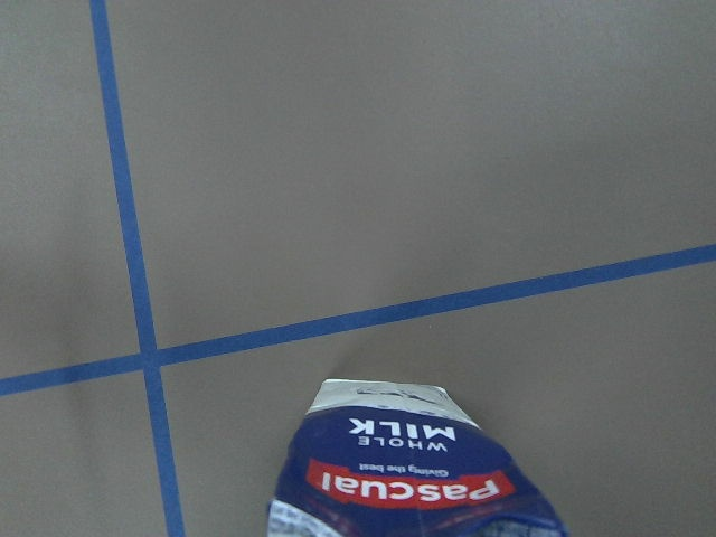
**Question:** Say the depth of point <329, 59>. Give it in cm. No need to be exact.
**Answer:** roughly 33 cm

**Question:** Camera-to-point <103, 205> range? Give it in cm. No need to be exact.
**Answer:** roughly 32 cm

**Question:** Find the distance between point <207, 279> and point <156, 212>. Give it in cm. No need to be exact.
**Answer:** roughly 5 cm

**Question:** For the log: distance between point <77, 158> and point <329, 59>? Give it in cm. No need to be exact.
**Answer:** roughly 17 cm

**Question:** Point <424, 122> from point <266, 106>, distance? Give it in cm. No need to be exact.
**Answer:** roughly 10 cm

